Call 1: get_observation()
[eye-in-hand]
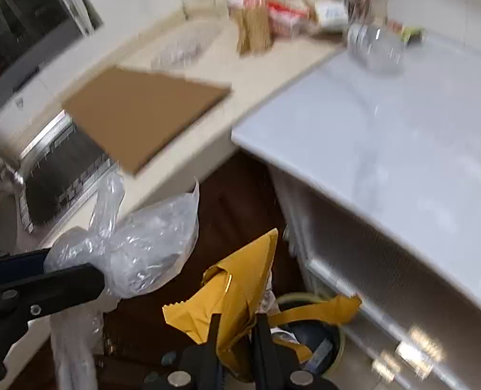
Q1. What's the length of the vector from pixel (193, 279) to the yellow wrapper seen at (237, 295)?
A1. 36.3 cm

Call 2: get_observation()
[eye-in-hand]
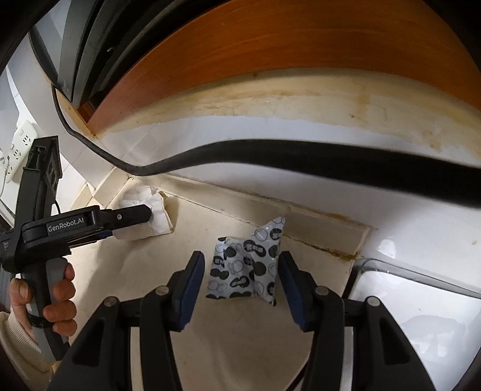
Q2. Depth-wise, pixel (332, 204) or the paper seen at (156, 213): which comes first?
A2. pixel (332, 204)

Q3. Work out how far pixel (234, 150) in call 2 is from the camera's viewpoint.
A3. 4.6 cm

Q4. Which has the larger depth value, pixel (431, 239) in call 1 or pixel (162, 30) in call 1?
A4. pixel (162, 30) in call 1

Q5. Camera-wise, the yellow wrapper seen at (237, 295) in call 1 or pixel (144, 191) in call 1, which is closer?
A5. the yellow wrapper seen at (237, 295) in call 1

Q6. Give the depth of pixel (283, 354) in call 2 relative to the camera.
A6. 9.1 cm

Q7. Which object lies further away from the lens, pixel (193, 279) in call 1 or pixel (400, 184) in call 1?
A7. pixel (193, 279) in call 1

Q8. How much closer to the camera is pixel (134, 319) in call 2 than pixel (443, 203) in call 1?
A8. 12.8 cm

